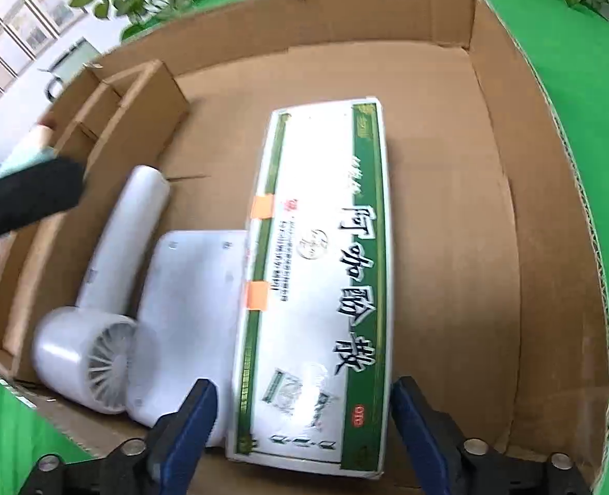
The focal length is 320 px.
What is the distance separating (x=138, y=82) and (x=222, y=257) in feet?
0.566

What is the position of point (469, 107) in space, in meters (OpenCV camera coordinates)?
(0.124, -0.113, 0.206)

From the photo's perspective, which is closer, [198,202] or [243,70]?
[198,202]

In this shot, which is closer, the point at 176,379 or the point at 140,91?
the point at 176,379

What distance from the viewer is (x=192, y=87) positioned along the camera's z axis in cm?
30.5

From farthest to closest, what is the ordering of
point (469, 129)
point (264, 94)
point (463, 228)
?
point (264, 94) > point (469, 129) > point (463, 228)

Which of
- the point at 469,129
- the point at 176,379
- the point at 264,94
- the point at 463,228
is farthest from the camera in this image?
the point at 264,94

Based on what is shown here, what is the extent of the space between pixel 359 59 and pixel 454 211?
176mm

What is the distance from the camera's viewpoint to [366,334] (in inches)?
4.45

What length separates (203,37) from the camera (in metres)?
0.270

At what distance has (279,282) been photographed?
0.422 ft

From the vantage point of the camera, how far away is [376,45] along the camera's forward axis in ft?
0.850

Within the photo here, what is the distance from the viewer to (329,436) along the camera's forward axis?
98mm

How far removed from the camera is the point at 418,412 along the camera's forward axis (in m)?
0.085

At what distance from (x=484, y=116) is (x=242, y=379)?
23.7cm

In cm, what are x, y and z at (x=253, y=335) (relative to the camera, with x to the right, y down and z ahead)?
(-2.0, 3.4, 12.1)

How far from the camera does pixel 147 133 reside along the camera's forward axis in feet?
0.698

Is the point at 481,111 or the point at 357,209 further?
the point at 481,111

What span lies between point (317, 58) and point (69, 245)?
26.0cm

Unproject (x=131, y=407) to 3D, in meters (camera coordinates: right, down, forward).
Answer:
(-0.092, 0.080, 0.134)

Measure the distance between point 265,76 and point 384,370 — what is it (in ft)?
0.913

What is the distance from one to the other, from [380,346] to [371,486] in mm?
63

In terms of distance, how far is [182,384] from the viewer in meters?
0.134
